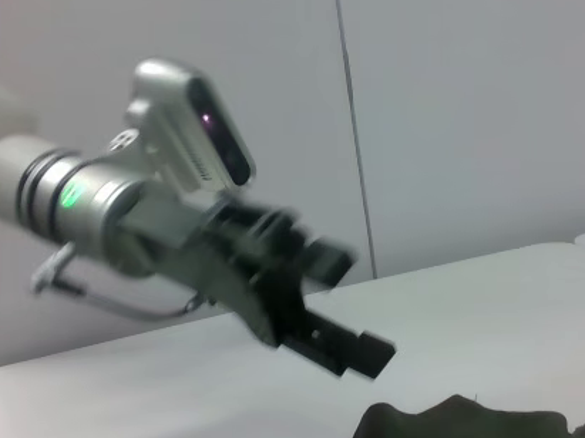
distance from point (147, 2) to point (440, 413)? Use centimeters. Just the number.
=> 50.0
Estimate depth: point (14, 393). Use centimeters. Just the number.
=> 74.3
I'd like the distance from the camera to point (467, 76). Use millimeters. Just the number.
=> 928
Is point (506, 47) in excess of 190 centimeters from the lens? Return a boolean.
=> false
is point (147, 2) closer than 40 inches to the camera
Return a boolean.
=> true
